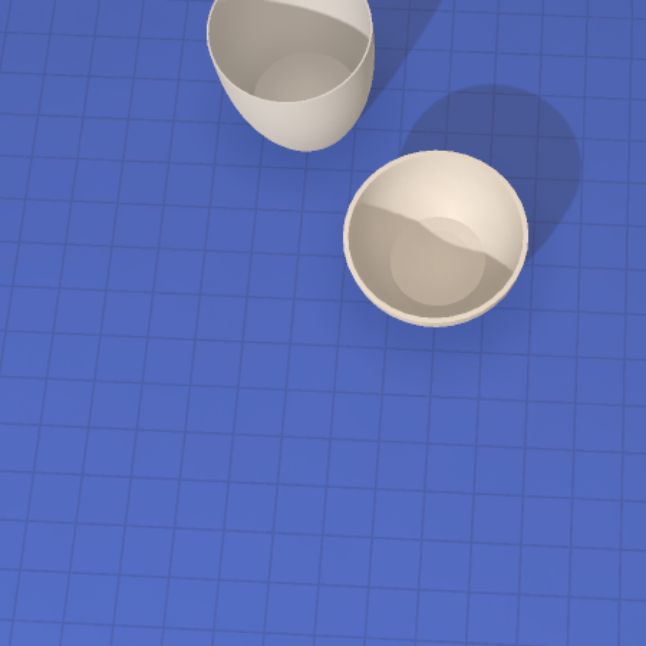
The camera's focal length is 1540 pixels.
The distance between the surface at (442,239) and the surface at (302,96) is 5.0 inches.
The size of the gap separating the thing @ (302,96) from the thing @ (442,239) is 1.4 inches.
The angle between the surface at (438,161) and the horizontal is 78°.
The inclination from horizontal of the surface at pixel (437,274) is 0°.
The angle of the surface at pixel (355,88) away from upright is 2°.
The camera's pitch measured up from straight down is 19°.
